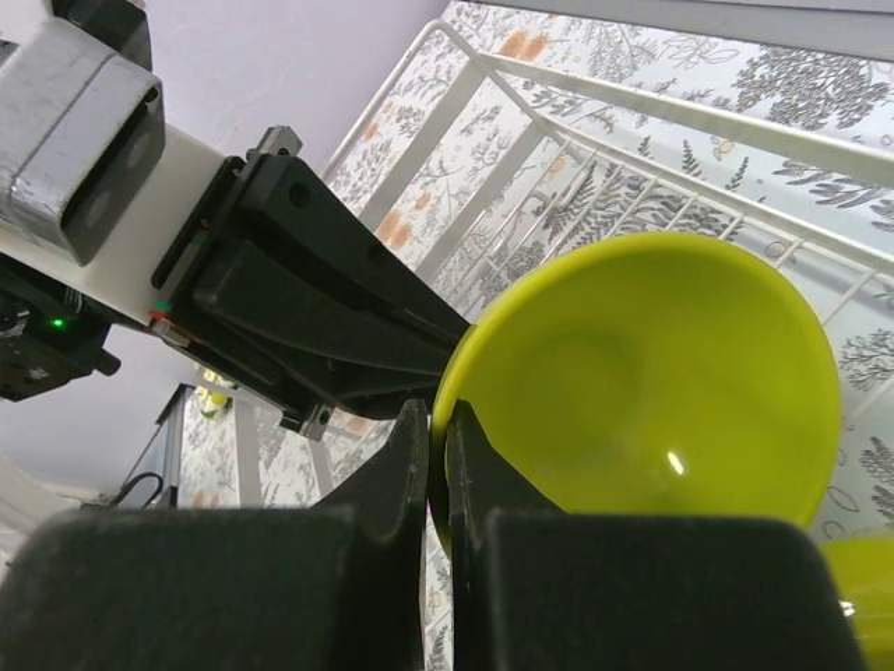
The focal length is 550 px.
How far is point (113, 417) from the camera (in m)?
0.906
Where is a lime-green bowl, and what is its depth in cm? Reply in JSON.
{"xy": [653, 373], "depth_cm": 16.8}
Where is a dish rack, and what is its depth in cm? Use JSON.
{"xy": [510, 224], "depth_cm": 40.1}
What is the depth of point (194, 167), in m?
0.162
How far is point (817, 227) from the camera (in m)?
0.231
